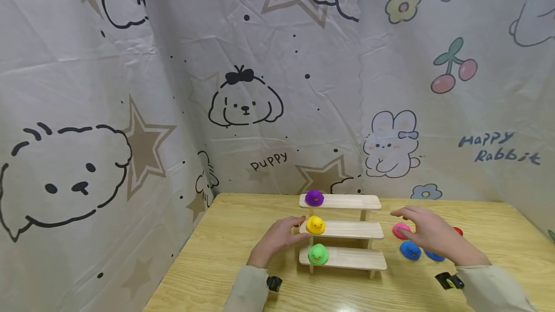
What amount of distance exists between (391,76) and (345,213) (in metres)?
0.46

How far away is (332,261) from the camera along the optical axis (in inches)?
20.26

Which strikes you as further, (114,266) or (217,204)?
(217,204)

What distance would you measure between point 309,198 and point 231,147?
355 millimetres

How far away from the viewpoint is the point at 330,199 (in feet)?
1.84

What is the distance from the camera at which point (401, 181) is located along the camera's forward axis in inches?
28.09

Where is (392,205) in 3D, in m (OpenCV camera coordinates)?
(0.385, 0.182, 0.721)

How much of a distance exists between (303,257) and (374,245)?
22.1 centimetres

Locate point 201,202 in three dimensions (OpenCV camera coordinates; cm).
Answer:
(-26.2, 17.4, 72.7)

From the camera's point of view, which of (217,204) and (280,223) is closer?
(280,223)

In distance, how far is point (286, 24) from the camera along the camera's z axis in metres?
0.53

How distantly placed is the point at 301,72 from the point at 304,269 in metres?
0.58

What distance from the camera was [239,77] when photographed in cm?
60.4

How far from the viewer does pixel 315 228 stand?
510 millimetres

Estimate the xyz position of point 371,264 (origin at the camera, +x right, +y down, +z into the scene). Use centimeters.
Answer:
(21.6, 27.8, 49.3)

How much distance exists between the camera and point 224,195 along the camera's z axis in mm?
860

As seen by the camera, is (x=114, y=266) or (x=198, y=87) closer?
(x=114, y=266)

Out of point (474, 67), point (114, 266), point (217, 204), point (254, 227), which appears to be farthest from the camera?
point (217, 204)

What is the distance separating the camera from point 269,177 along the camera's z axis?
0.79m

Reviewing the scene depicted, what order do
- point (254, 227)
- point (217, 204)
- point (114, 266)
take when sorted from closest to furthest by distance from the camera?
point (114, 266)
point (254, 227)
point (217, 204)

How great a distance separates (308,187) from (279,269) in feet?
1.05

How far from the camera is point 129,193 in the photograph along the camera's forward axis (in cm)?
43.9

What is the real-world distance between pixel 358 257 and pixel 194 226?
0.51m
